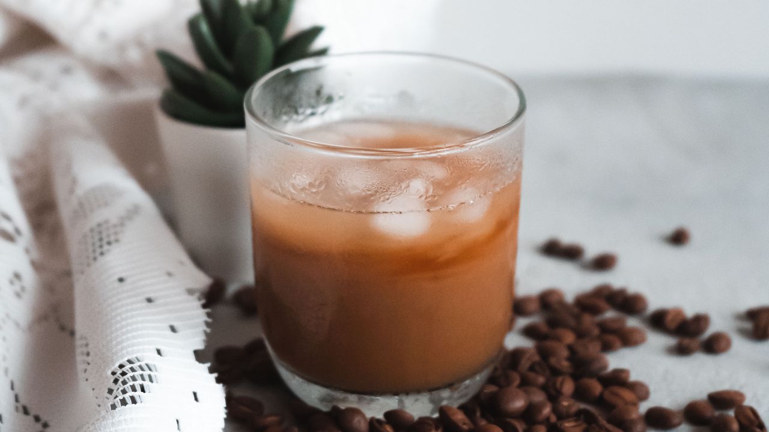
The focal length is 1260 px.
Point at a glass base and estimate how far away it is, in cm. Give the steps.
Pixel: (383, 401)
Edge pixels: (289, 388), (472, 396)
Span in pixels = sqrt((472 - 289)^2 + (396 - 388)^2) = 183 px
Physical span: about 5.4 cm
Depth = focal length * physical span / span in pixels = 1260 * 5.4 / 183 = 37.2 cm
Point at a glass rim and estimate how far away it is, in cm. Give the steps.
Pixel: (384, 152)
Edge pixels: (246, 108), (525, 108)
Span in pixels = 525 - 246 = 279 px
Physical span: about 7.7 cm
Depth = focal length * physical span / span in pixels = 1260 * 7.7 / 279 = 34.8 cm
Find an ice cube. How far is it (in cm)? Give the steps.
Pixel: (402, 216)
Edge pixels: (373, 215), (429, 218)
Span in pixels = sqrt((429 - 373)^2 + (218 - 215)^2) = 56 px
Physical span: about 1.5 cm
Depth = focal length * physical span / span in pixels = 1260 * 1.5 / 56 = 33.8 cm
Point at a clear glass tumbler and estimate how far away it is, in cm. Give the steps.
Pixel: (384, 225)
Edge pixels: (381, 413), (384, 53)
Span in pixels = sqrt((384 - 381)^2 + (413 - 53)^2) = 360 px
Physical span: about 10.3 cm
Depth = focal length * physical span / span in pixels = 1260 * 10.3 / 360 = 36.0 cm
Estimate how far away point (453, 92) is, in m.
0.41
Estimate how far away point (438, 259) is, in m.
0.35
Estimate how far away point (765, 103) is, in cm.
54.8
